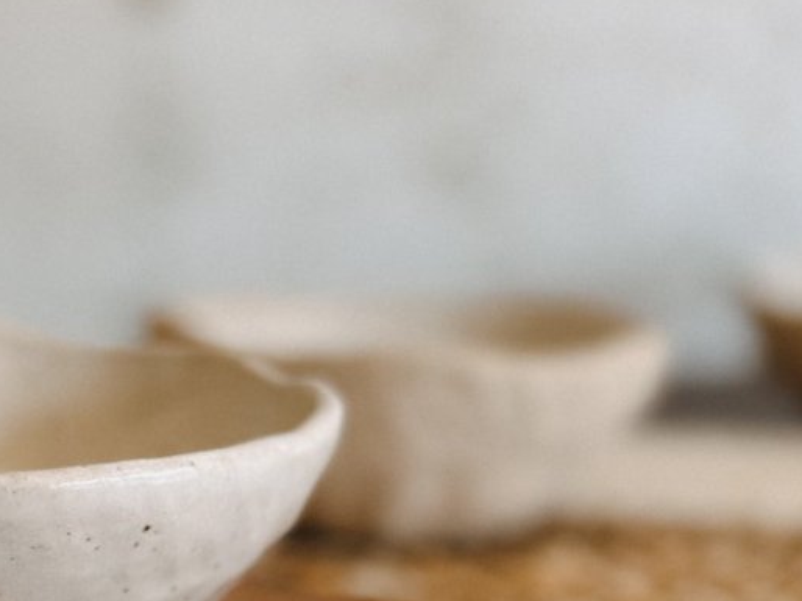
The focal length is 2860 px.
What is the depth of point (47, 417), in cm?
47.8
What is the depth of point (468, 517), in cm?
59.0
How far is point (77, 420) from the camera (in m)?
0.48
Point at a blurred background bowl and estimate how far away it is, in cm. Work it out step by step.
Pixel: (445, 398)
Endpoints: (152, 327), (628, 423)
Span in pixels = √((628 − 152)² + (423 − 327)²) = 486 px
True span ≈ 9.9 cm
Distance = focal length × true span / span in pixels = 2860 × 9.9 / 486 = 58.3 cm
